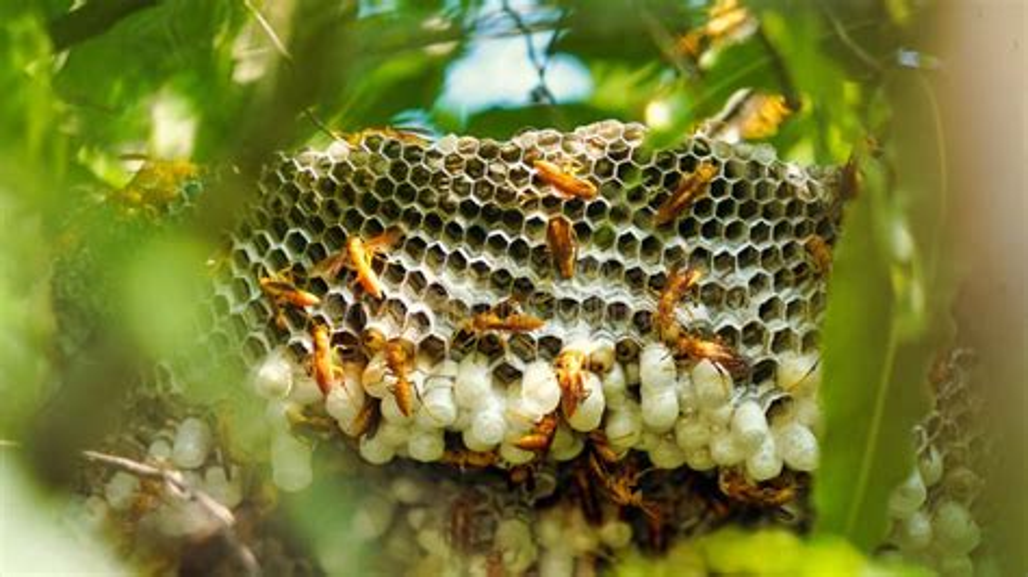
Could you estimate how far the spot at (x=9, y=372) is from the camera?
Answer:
45.5 cm
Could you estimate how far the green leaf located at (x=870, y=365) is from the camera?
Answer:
49.6 cm
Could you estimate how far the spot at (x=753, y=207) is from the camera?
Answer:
65.4 cm
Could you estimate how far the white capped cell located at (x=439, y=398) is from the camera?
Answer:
62.9 cm
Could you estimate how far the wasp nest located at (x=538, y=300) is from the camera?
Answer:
64.7 cm
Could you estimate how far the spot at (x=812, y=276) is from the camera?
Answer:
64.3 cm
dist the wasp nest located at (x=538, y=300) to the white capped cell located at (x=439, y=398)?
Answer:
3.5 cm
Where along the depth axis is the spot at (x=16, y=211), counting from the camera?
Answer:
45.8 cm
